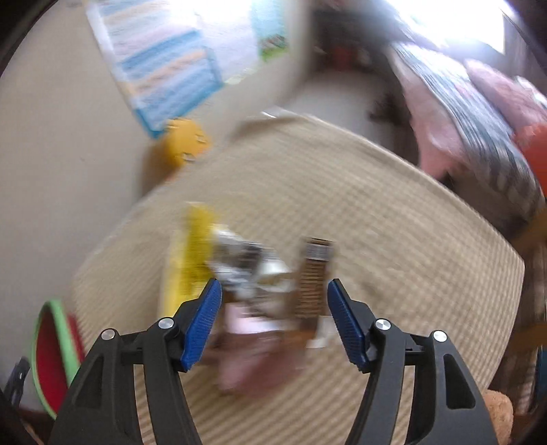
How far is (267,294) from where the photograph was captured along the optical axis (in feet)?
0.496

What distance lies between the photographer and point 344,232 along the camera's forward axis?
0.201 m

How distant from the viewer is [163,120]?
0.513 meters

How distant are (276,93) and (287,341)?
1.335 metres

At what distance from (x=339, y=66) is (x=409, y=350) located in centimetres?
236.7

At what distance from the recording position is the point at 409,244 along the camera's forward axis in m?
0.181

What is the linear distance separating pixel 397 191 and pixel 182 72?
70.6 centimetres

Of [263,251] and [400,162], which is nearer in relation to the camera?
[263,251]

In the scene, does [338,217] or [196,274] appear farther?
[338,217]

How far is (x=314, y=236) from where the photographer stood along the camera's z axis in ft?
0.669

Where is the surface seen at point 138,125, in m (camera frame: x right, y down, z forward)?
(-0.380, -0.294, 0.439)

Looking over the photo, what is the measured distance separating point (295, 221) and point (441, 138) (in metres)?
0.322

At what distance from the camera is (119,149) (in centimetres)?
41.3

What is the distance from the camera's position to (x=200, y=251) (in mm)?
162

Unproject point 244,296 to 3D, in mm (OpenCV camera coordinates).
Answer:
(-23, 50, 156)

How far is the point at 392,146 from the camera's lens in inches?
34.80

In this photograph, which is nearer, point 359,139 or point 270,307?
point 270,307

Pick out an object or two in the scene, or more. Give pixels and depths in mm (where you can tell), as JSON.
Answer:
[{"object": "brown striped wrapper", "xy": [313, 277], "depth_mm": 135}, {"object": "poster", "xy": [164, 61]}, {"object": "yellow box", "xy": [191, 259], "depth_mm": 158}, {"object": "bin", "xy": [51, 359]}, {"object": "mat", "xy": [376, 205], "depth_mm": 211}]
